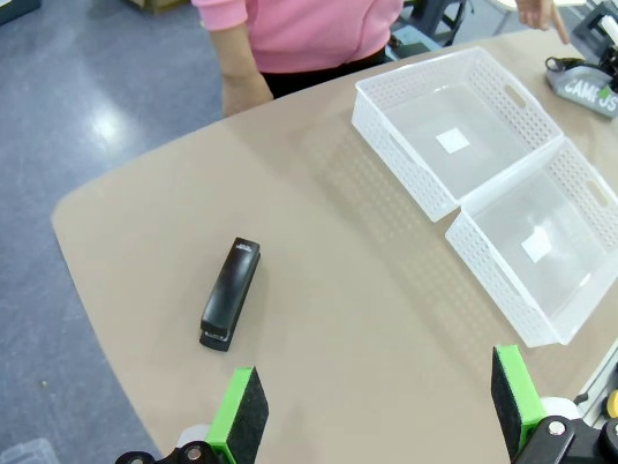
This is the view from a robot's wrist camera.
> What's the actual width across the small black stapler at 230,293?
Maybe 36 millimetres.
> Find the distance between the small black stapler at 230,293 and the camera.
It's 402 millimetres away.
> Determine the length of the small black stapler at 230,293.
Estimated 122 millimetres.
